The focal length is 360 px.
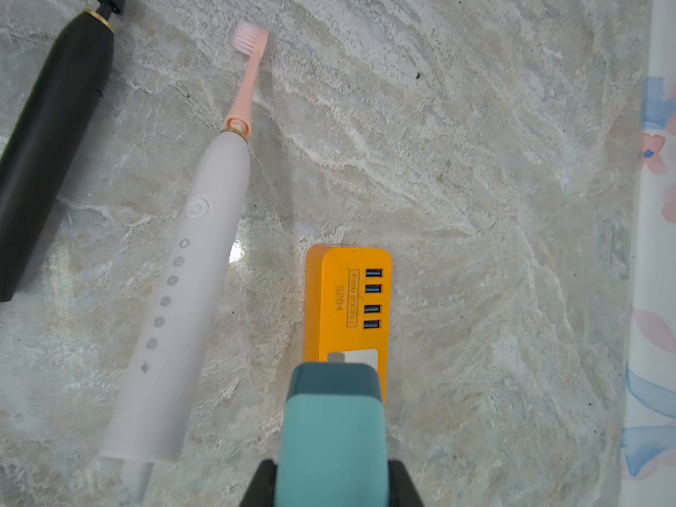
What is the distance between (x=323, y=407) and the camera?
8.6 centimetres

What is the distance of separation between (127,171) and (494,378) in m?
0.320

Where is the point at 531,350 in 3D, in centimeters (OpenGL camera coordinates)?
(18.2, -8.7, -33.4)

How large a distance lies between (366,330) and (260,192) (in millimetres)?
107

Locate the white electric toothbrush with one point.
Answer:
(190,299)

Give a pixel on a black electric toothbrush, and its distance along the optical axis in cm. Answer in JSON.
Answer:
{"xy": [30, 166], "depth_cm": 16.8}

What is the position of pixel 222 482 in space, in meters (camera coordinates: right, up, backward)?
(-0.077, -0.142, -0.228)

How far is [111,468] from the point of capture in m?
0.203

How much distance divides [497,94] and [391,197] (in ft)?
0.412

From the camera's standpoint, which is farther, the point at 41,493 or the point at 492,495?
the point at 492,495

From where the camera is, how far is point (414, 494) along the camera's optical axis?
0.252 ft

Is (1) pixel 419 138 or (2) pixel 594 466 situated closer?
(1) pixel 419 138

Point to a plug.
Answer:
(337, 357)

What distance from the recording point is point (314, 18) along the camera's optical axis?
237mm

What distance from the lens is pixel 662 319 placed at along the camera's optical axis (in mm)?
388

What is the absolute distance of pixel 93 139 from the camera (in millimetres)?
194

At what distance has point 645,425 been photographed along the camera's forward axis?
0.403m

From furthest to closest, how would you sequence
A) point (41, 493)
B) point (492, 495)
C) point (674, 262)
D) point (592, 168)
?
1. point (674, 262)
2. point (592, 168)
3. point (492, 495)
4. point (41, 493)

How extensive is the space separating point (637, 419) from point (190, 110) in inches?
21.49

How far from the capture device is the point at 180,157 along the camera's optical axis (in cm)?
21.0
